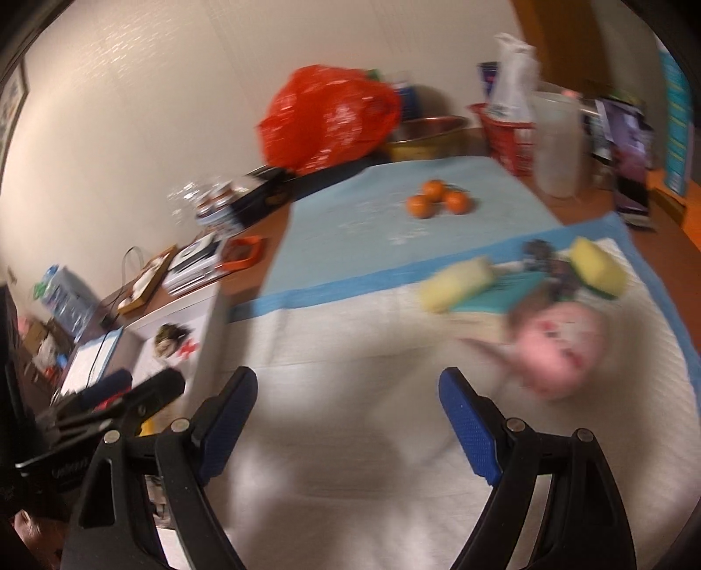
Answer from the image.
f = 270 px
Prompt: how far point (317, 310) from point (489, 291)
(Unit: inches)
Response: 7 in.

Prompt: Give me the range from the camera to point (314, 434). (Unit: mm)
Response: 192 mm.

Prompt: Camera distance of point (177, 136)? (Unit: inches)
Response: 23 in.

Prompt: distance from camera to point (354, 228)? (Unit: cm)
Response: 38 cm.

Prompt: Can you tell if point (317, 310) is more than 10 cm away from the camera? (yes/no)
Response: Yes.

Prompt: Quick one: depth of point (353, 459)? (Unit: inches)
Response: 7 in.

